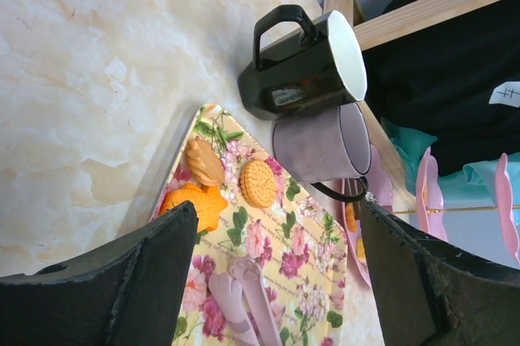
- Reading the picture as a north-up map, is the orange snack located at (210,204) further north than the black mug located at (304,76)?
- No.
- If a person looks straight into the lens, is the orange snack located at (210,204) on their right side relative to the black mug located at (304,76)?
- Yes.
